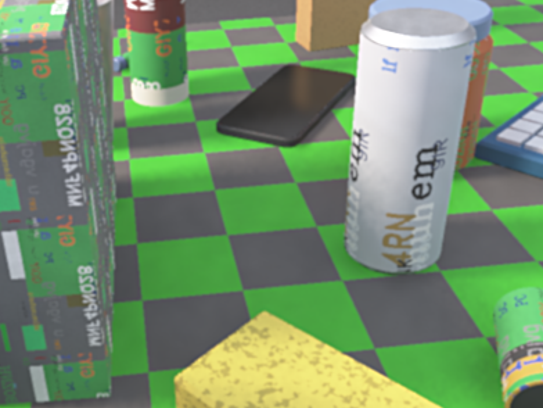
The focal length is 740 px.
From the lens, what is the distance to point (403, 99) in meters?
0.36

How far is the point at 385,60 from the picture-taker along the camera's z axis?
1.172 feet

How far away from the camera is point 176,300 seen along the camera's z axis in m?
0.40

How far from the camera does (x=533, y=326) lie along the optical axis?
1.103 feet

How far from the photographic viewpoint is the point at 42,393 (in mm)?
326

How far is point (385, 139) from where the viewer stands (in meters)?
0.38

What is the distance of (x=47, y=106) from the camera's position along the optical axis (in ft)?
0.84

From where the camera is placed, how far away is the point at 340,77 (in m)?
0.64

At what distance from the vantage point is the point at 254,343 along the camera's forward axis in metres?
0.31
